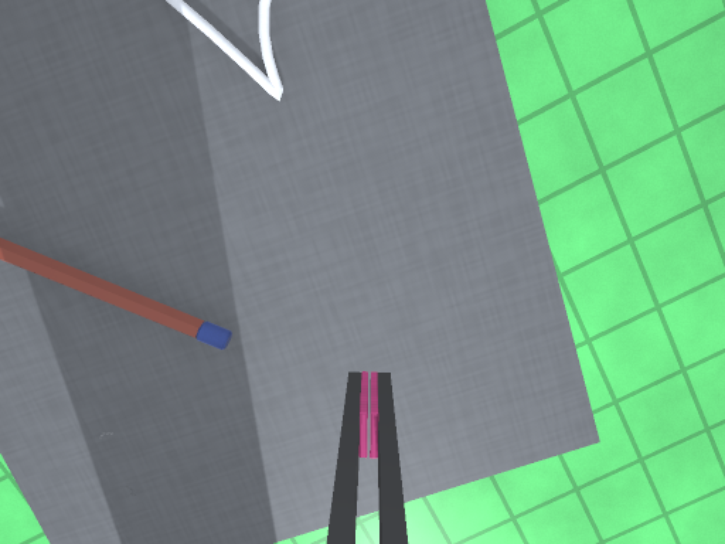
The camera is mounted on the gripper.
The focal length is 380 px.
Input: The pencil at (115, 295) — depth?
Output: 17.8 cm
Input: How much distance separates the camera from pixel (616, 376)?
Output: 19.8 cm
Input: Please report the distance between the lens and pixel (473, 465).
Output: 20.5 cm
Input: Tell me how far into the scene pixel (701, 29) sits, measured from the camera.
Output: 17.1 cm
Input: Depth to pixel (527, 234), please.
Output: 18.5 cm
